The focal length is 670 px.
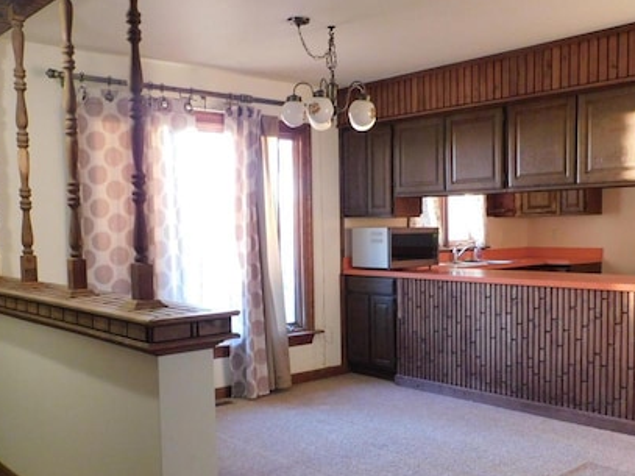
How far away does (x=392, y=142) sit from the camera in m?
5.54

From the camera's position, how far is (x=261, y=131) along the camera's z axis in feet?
16.8

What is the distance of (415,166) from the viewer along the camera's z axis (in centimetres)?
536

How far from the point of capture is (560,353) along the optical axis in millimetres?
4224

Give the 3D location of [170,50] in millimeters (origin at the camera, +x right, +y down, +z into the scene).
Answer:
(-947, -1209, 4529)

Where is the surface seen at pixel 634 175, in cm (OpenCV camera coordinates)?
(189, -37, 397)

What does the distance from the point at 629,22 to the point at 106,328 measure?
132 inches

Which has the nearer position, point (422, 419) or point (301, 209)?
point (422, 419)

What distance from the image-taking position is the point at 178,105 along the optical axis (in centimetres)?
478

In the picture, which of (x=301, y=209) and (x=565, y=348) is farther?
(x=301, y=209)

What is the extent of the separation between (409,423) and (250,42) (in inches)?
102

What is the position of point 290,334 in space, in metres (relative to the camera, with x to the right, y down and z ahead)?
(-0.21, 0.78, 5.40)

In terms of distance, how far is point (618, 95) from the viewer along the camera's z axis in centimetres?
405

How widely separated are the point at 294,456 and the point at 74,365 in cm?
146

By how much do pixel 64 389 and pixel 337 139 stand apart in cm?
364

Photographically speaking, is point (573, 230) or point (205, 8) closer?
point (205, 8)

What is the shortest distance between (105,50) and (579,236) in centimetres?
491

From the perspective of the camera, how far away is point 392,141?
5544 millimetres

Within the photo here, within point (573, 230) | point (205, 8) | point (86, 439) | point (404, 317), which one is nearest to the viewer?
point (86, 439)

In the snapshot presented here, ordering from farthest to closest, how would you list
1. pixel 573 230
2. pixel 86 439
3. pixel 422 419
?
pixel 573 230
pixel 422 419
pixel 86 439

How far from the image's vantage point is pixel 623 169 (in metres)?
4.02

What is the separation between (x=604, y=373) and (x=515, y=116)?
1.82 m

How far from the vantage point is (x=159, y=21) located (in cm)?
387
